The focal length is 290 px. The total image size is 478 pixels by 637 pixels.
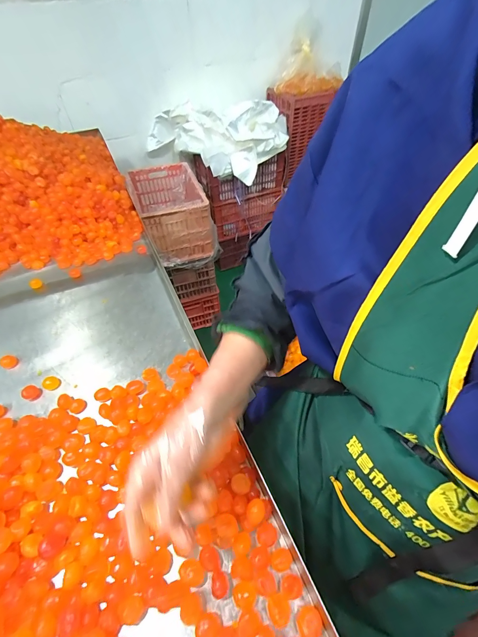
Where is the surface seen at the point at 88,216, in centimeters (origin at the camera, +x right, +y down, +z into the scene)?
(-40.9, -27.7, 79.3)

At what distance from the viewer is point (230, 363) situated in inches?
14.01

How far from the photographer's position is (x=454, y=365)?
0.19 m

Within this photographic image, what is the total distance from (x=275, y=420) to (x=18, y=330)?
1.797ft

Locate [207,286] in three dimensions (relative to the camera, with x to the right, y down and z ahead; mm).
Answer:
(-164, -166, 1504)

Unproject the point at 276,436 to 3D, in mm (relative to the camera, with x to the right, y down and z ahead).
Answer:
(58, 181, 447)

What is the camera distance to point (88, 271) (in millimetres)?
719

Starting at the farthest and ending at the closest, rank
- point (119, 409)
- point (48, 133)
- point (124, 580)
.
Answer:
point (48, 133)
point (119, 409)
point (124, 580)

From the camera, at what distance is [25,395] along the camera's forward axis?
19.37 inches

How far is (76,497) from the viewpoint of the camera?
1.294 feet

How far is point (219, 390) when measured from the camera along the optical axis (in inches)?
13.08

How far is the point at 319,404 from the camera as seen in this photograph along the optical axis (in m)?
0.42

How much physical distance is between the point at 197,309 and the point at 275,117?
1012 mm

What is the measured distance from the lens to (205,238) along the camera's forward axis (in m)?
1.28

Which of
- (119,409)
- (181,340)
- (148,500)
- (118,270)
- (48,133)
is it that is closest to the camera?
(148,500)

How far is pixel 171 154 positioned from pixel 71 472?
1.64 meters

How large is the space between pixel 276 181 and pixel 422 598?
1.78 metres

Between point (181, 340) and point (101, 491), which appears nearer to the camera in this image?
point (101, 491)

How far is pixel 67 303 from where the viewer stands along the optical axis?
65.1cm

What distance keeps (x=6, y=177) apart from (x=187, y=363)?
73.7 cm

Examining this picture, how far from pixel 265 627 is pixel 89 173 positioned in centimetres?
103.7

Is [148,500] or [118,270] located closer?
[148,500]
